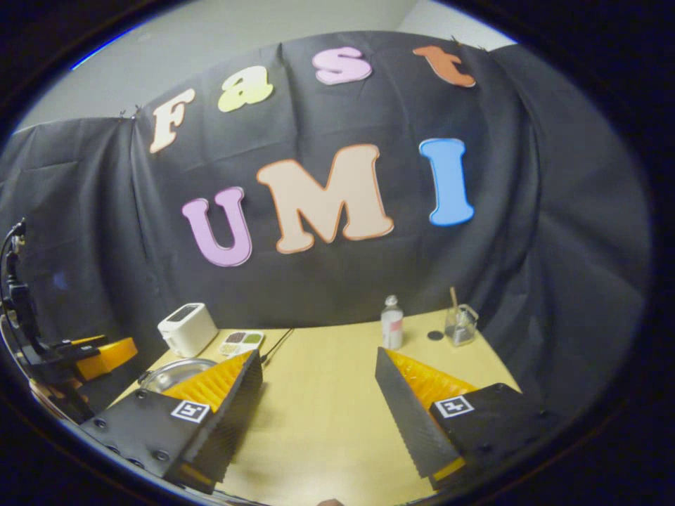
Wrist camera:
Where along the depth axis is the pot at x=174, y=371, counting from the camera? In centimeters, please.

~40.7 centimetres

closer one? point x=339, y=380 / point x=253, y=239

Point x=339, y=380

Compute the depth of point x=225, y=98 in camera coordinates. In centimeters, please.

~55.2 centimetres

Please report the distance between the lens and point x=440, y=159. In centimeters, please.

~59.0 centimetres

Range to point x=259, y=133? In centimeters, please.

~59.4 centimetres

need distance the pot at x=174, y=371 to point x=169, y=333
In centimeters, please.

~20.0 centimetres

